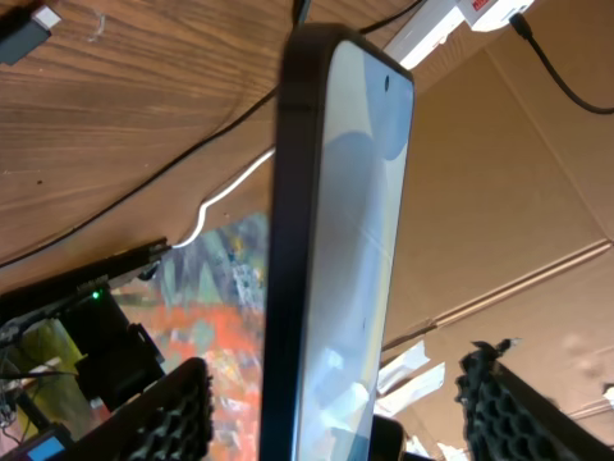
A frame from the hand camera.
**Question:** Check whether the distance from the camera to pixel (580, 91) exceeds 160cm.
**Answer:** No

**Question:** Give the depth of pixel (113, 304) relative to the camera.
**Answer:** Around 51.0cm

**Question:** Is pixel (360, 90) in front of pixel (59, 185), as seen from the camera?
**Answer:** Yes

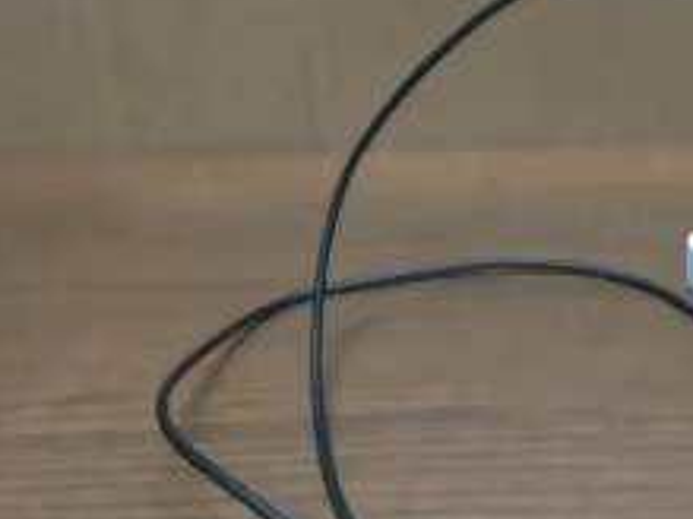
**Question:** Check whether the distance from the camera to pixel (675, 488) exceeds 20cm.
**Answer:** Yes

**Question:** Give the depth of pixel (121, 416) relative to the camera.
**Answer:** Around 43.8cm

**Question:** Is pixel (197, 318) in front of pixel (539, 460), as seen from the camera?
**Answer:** No

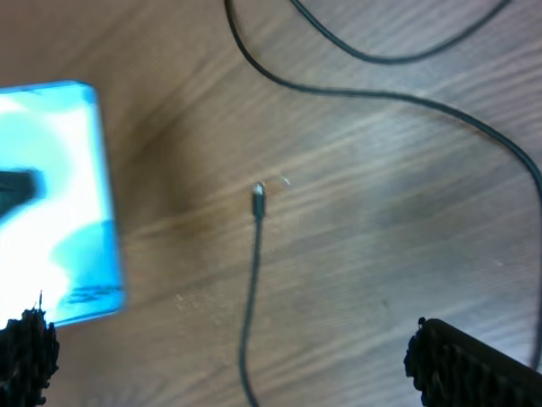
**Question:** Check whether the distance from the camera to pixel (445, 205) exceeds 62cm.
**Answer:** No

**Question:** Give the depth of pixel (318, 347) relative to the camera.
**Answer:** Around 34.0cm

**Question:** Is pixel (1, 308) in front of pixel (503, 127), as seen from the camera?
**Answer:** Yes

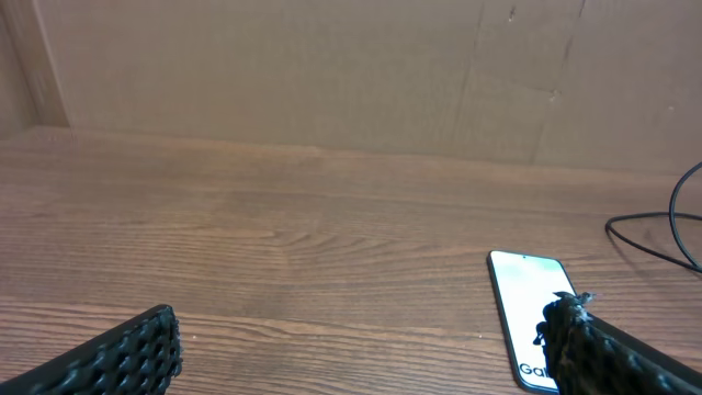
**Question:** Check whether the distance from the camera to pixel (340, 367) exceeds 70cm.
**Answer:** No

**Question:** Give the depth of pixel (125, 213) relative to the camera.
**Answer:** Around 41.5cm

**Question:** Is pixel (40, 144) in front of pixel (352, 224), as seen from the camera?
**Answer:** No

